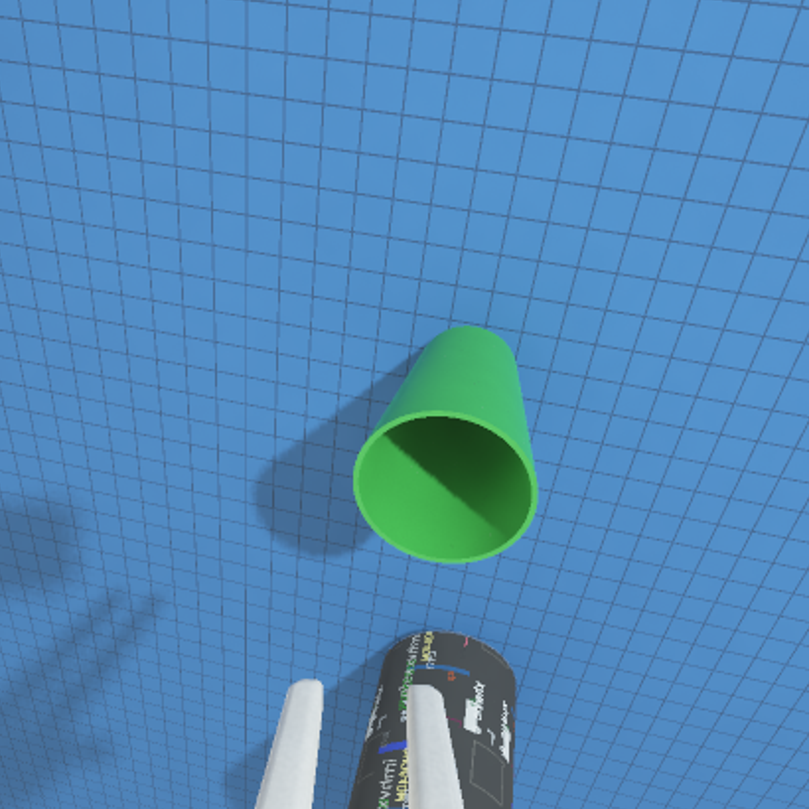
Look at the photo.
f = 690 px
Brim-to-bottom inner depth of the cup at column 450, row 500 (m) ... 0.076
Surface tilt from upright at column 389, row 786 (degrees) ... 0
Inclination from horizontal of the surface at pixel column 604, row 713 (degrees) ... 0
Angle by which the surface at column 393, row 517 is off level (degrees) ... 85
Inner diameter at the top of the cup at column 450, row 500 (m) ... 0.048
